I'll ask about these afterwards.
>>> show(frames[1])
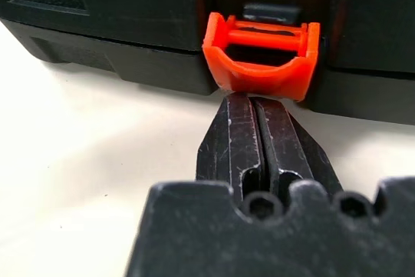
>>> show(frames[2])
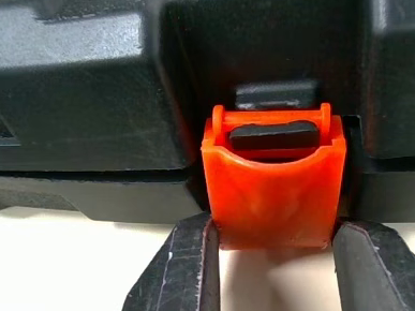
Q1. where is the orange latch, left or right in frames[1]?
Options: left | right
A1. right

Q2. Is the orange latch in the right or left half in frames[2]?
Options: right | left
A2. right

